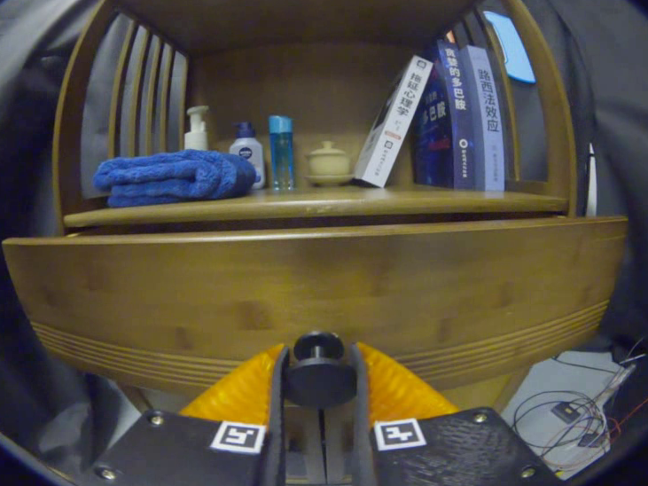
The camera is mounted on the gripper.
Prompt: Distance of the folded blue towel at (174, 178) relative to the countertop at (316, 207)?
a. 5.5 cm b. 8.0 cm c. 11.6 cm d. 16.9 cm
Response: d

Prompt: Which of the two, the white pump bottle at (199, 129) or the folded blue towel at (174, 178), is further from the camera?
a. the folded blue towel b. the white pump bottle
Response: b

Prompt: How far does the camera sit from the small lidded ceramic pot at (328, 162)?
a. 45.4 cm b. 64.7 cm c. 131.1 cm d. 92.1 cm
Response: a

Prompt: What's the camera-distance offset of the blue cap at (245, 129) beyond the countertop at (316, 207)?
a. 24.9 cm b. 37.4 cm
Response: a

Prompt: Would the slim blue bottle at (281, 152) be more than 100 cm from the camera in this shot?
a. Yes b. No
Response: b

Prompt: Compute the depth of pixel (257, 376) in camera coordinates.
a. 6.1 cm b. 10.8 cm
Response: b

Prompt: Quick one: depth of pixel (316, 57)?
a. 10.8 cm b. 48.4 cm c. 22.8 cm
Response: b

